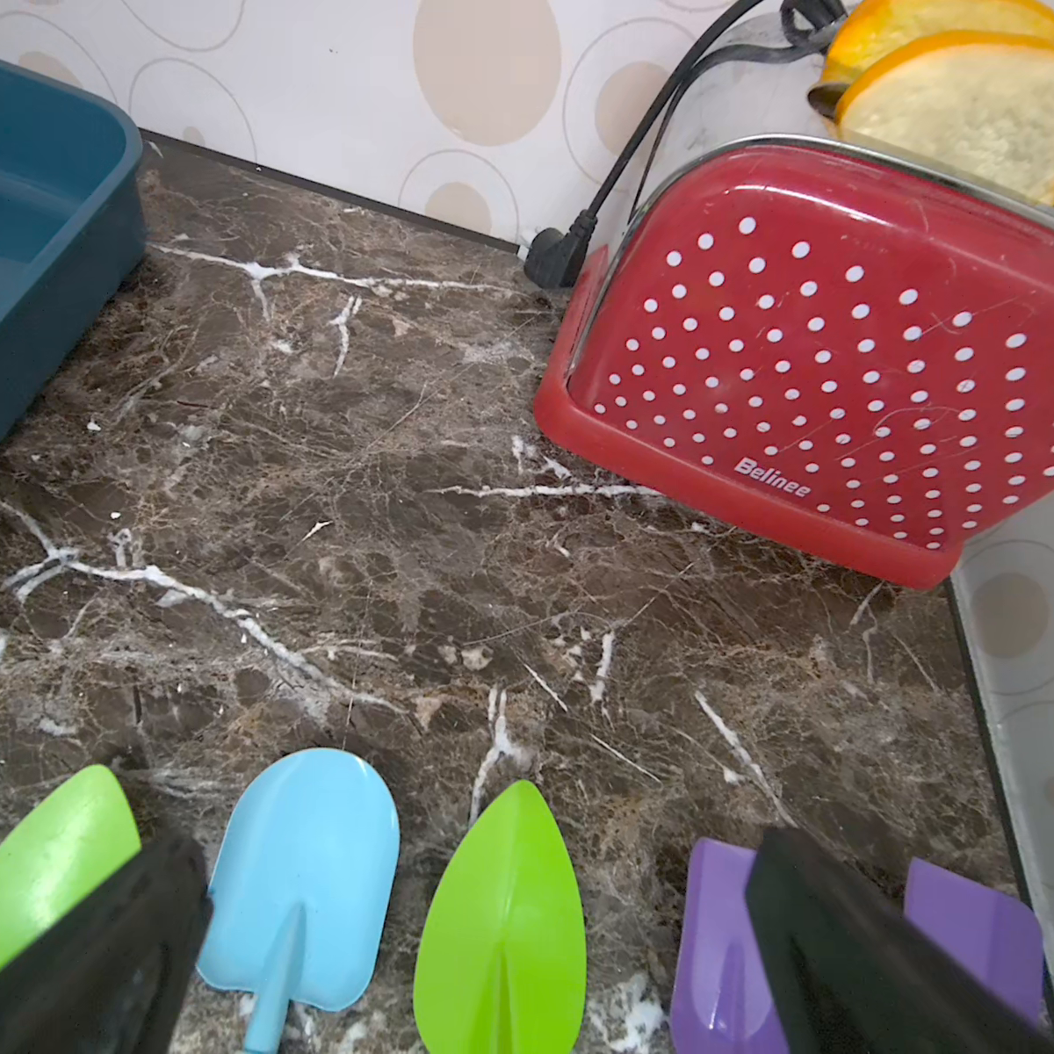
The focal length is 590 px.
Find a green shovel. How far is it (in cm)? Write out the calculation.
Location: (501, 913)
Edges: (427, 917), (583, 917)
Apparent span = 583 − 427 = 156 px
Real span ≈ 6.8 cm
Distance from the camera = focal length × real span ÷ apparent span = 590 × 6.8 ÷ 156 = 25.7 cm
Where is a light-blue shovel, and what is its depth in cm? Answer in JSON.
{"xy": [306, 877], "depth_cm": 24.4}
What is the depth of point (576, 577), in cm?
34.6
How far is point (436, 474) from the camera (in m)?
0.36
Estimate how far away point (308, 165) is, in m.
0.49
